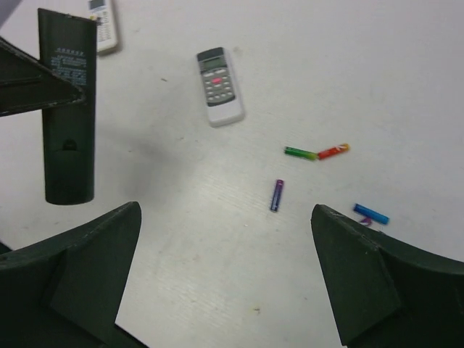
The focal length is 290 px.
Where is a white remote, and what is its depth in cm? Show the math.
Location: (220, 83)
Edges: (204, 90), (237, 82)
Apparent size = √((237 − 204)² + (90 − 82)²) = 34 px
True size ≈ 5.0 cm
Distance = focal length × true size ÷ apparent size = 290 × 5.0 ÷ 34 = 42.6 cm
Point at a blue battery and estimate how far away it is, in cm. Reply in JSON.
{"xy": [363, 210], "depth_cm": 35.7}
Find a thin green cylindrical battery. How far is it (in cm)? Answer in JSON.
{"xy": [292, 151], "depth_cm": 39.4}
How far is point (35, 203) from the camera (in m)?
0.443
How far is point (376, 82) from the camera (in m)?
0.412
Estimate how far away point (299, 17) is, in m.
0.464
